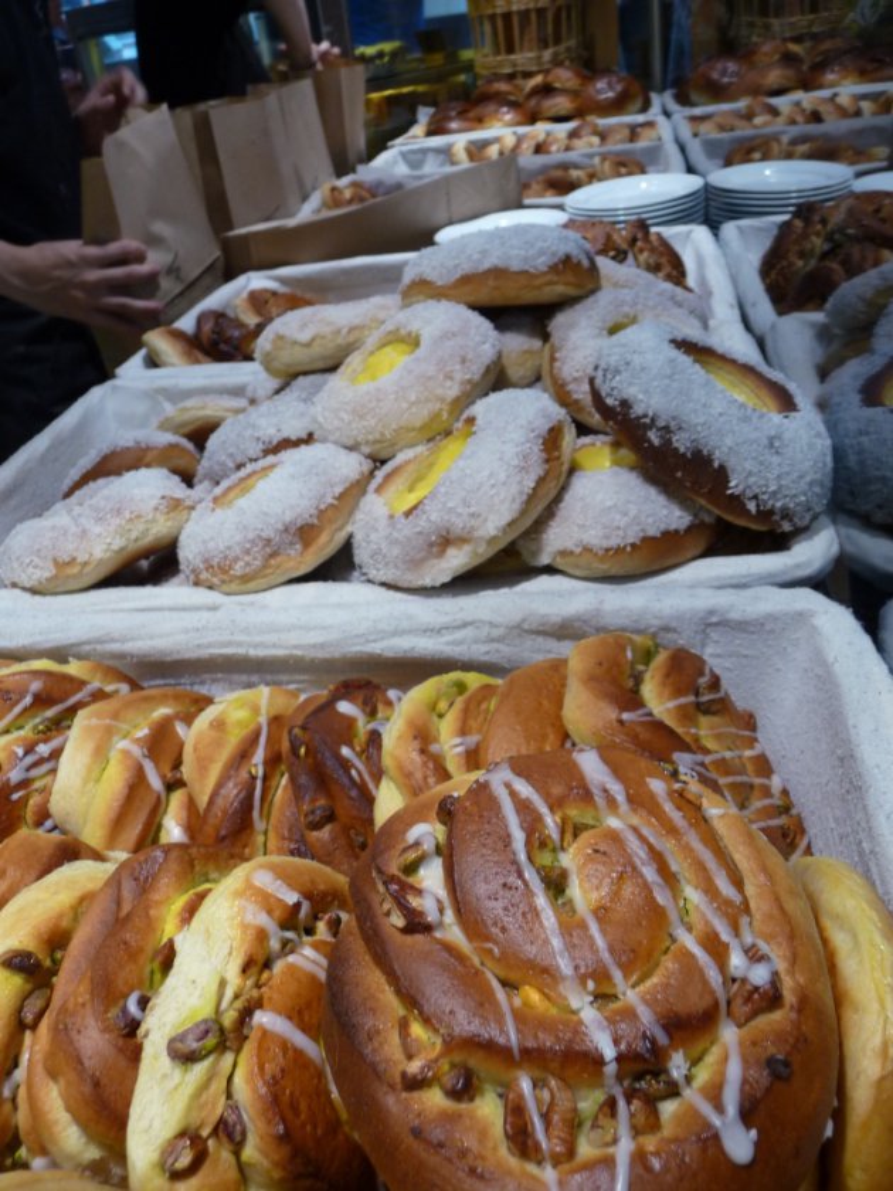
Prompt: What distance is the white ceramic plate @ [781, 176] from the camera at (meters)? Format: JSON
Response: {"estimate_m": 1.42}

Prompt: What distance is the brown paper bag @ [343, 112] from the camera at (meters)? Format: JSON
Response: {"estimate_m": 1.80}

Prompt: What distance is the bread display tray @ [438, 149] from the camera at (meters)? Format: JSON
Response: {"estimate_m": 1.87}

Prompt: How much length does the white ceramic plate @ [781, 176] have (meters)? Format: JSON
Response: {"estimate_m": 0.16}

